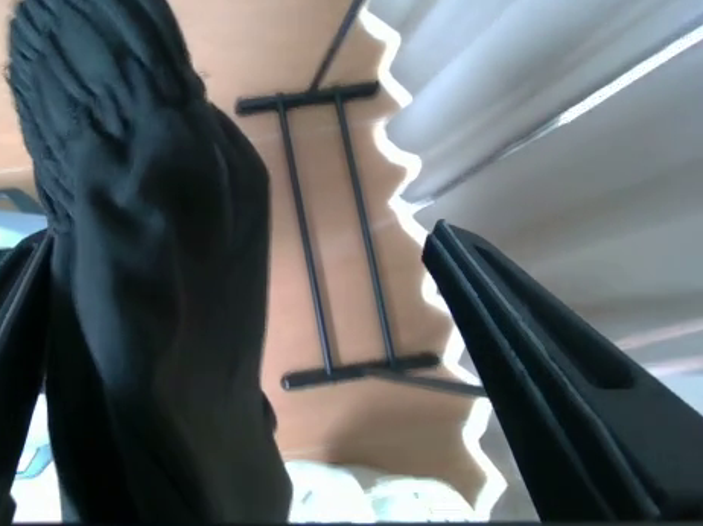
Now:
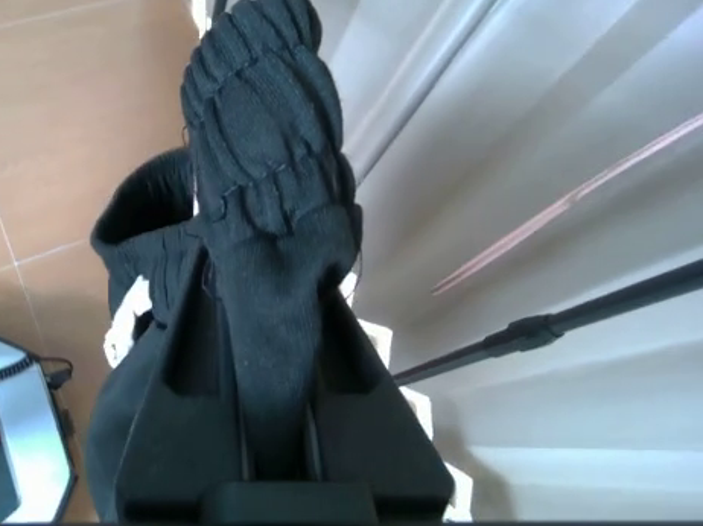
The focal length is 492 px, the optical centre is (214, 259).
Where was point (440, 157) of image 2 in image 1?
[597, 168]
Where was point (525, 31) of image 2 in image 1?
out of view
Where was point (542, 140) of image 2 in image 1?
out of view
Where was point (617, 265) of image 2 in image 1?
out of view
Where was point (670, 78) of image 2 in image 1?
out of view
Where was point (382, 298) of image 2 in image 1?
hidden
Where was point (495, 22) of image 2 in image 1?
out of view
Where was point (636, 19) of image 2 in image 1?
out of view
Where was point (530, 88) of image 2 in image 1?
out of view
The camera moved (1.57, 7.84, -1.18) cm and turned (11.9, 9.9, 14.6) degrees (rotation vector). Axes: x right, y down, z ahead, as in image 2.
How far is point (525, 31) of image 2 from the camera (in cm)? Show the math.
Same point in image 1: out of view, so can't triangulate
Estimated depth ≈ 61.5 cm
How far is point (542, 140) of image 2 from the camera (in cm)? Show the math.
Same point in image 1: out of view, so can't triangulate
Estimated depth ≈ 66.1 cm
